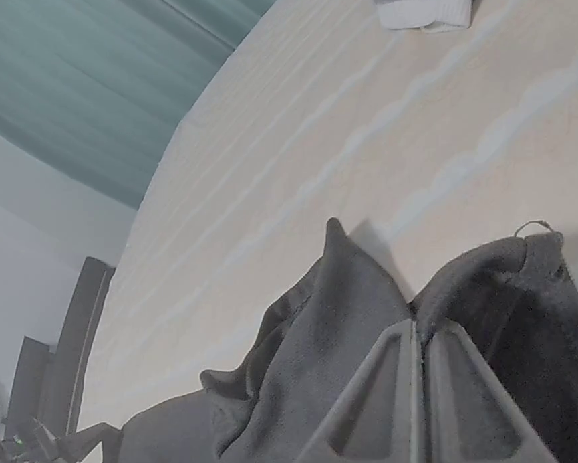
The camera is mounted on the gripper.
1. Farther one, pixel (244, 310) or pixel (102, 157)?
pixel (102, 157)
2. hey which is further back, pixel (480, 76) or pixel (198, 219)
pixel (198, 219)
3. dist pixel (364, 259) to pixel (480, 76), in inches? Digits only.
4
4. Determine the distance from pixel (556, 387) to pixel (198, 219). Answer in inches. Digits only.
18
5. Give an estimate of the distance between pixel (244, 310) and pixel (102, 157). Answer in inches. Digits only.
96
